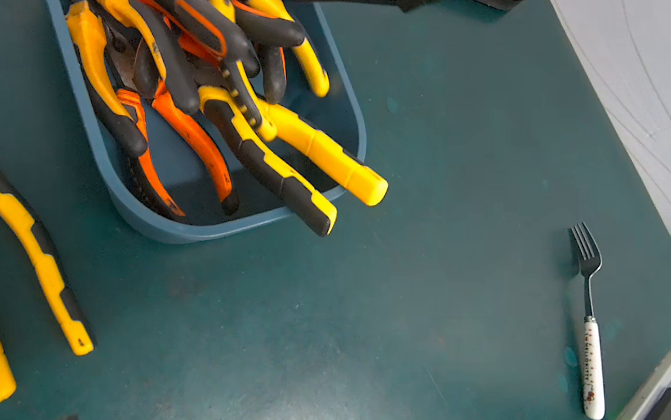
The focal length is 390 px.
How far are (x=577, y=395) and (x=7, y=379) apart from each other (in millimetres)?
454

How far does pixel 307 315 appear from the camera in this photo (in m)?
0.27

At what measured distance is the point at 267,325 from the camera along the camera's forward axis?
0.26 m

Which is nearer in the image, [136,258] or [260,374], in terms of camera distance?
[136,258]

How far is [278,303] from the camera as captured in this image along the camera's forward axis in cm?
26.4

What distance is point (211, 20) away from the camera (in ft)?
0.62

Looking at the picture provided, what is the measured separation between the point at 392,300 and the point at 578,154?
0.35 metres

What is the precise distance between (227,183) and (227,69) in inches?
2.59

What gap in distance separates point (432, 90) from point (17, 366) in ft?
1.31

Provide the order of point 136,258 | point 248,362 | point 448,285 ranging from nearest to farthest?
point 136,258 → point 248,362 → point 448,285

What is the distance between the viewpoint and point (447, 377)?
1.065ft

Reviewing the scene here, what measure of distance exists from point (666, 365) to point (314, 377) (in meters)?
0.45

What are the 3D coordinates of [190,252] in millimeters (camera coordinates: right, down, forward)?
(-94, 25, 240)

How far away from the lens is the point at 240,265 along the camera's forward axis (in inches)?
10.09

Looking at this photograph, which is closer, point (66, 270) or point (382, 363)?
point (66, 270)

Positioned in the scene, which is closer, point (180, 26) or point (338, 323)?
point (180, 26)

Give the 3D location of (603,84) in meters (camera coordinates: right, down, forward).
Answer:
(0.370, -0.164, 0.636)

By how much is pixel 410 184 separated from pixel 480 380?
16.2 cm

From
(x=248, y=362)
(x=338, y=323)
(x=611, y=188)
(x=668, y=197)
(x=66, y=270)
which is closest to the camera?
(x=66, y=270)

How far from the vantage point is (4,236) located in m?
0.19

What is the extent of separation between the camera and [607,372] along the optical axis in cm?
43.7

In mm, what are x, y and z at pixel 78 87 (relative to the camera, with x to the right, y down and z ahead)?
(-119, -53, 168)

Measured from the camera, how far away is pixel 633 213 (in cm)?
56.3
